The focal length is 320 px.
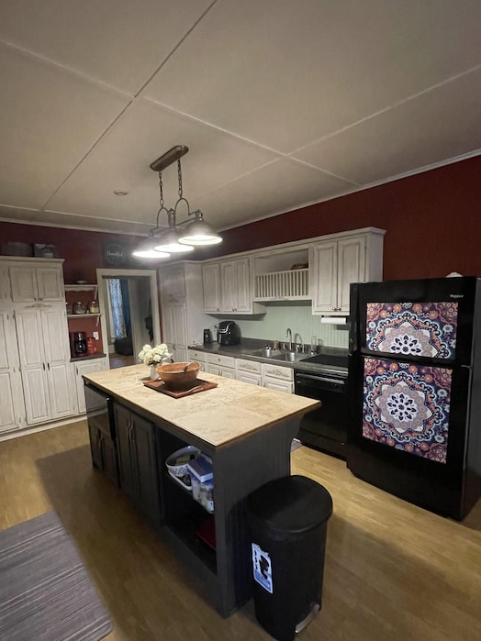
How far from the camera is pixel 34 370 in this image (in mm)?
3827

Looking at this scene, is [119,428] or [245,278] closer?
[119,428]

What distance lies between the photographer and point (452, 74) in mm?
1744

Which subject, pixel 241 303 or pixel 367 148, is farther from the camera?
pixel 241 303

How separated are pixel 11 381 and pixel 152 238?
2.75 m

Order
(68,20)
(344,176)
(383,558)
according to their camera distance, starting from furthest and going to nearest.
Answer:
(344,176), (383,558), (68,20)

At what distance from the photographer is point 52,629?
1.47 m

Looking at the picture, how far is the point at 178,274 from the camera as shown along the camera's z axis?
16.3 ft

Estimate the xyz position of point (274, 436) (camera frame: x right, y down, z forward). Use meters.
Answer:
(0.18, 0.64, 1.73)

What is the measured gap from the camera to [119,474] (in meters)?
2.52

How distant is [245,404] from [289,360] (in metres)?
1.96

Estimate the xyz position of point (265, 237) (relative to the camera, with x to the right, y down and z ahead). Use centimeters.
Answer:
(32, -110, 446)

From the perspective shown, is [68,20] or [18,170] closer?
[68,20]

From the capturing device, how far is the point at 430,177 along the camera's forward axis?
2.97 meters

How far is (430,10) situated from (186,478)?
239 centimetres

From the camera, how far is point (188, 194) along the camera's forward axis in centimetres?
337

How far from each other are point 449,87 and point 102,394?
2972 mm

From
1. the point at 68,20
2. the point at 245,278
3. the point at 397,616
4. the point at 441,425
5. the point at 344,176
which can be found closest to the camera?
the point at 68,20

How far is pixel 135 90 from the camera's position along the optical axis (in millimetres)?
1693

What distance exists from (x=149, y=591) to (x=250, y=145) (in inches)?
114

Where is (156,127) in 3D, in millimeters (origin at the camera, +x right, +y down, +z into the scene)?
(-519, -1170, 2032)

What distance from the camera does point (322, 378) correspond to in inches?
123

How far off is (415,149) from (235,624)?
3.27 metres
